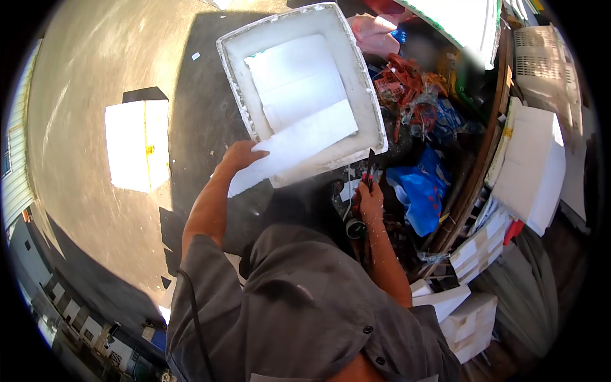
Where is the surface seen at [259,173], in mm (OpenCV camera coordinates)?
(-134, -33, 615)

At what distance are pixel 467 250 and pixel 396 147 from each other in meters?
0.651

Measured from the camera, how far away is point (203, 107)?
1074mm

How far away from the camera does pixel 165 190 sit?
1304mm

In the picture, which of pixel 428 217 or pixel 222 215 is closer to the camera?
pixel 222 215

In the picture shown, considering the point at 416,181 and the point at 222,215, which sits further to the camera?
the point at 416,181

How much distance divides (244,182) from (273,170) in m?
0.105

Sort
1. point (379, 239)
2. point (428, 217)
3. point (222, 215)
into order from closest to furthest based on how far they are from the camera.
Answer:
point (222, 215), point (379, 239), point (428, 217)

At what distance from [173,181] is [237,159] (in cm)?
110.1

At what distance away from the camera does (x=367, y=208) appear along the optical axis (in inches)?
19.54

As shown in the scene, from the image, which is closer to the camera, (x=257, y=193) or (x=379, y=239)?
(x=379, y=239)

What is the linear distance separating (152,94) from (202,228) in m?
1.314

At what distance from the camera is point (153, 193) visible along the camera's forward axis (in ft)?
4.242

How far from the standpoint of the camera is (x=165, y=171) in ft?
3.773

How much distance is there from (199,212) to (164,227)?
1.500 meters

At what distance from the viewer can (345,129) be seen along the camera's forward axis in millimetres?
647

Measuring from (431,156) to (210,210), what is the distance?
944 mm

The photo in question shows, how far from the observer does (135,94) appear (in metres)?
0.982

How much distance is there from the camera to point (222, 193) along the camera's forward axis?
1.408 feet

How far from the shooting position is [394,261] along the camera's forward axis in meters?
0.426

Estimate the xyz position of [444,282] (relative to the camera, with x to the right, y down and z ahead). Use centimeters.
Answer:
(121.3, 83.9, 116.1)

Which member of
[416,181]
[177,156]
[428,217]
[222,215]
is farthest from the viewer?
[177,156]

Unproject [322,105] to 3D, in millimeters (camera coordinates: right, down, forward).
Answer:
(90, -332, 777)
